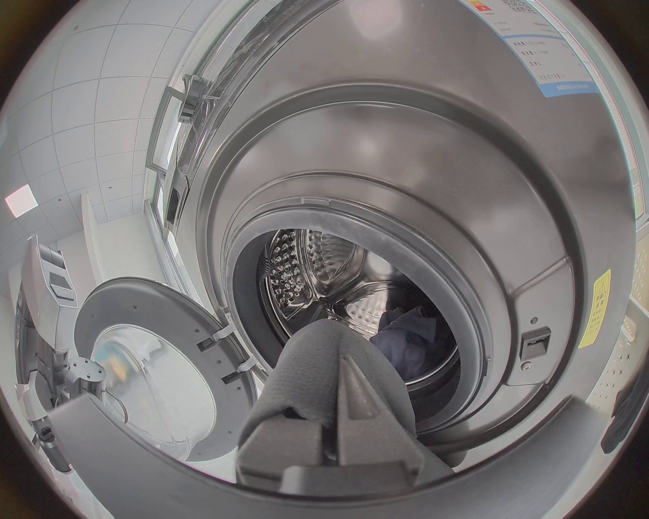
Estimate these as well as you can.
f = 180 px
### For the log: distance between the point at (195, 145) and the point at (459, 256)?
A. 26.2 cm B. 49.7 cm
A.

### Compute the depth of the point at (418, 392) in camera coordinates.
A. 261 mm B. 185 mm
B.

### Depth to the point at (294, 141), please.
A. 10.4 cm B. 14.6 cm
A.

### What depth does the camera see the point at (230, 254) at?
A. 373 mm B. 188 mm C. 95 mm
B.

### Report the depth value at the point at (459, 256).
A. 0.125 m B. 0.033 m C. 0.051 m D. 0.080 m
D.

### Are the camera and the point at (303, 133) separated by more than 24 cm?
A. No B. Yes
A.

